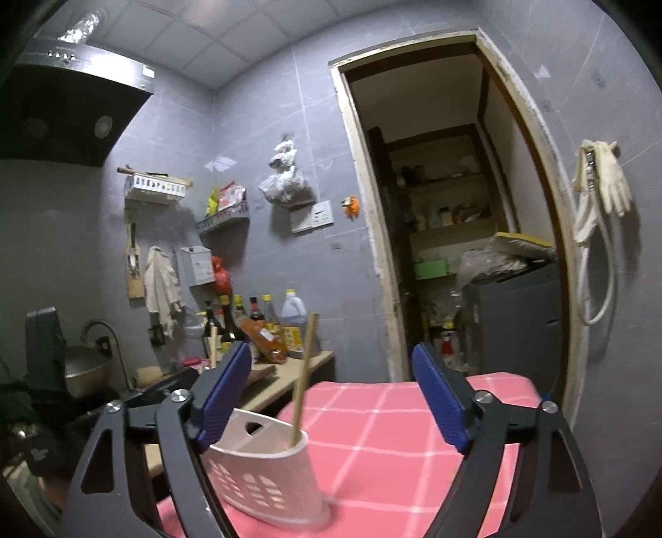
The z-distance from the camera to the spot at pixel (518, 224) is one hundred forty-six centimetres.
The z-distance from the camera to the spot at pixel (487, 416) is six centimetres.
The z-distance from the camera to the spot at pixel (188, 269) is ninety-five centimetres.
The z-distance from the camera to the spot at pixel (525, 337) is ninety-one centimetres.
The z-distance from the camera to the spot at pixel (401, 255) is one hundred fifty-two centimetres.
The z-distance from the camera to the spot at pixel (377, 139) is one hundred sixty-one centimetres.
